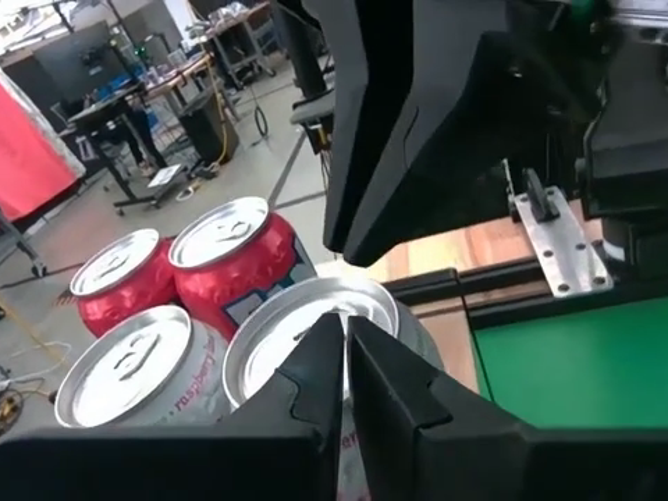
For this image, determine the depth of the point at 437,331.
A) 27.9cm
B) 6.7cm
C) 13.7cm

A

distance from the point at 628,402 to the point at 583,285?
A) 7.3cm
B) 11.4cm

B

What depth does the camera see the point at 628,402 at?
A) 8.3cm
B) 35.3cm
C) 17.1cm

B

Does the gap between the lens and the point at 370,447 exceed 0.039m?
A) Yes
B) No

A

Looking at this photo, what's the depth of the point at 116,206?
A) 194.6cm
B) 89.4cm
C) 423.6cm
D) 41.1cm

C

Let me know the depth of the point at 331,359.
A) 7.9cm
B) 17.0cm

A

